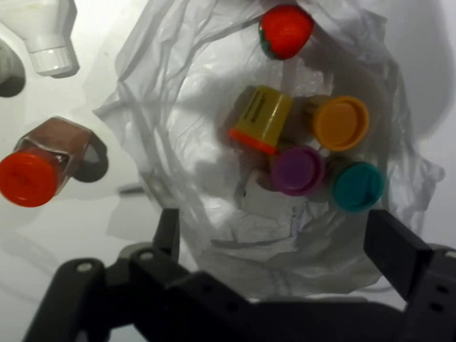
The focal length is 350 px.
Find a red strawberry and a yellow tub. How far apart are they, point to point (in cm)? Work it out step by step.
Red strawberry: pixel (287, 30), depth ~ 30.1 cm
Yellow tub: pixel (265, 116), depth ~ 32.8 cm
Difference in the image plane ~ 7.2 cm
Depth difference = 32.8 - 30.1 = 2.7 cm
Total distance = sqrt(difference in the image plane**2 + depth difference**2) = sqrt(7.2**2 + 2.7**2) = 7.7 cm
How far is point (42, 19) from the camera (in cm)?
28.6
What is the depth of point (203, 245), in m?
0.364
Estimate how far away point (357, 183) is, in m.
0.353
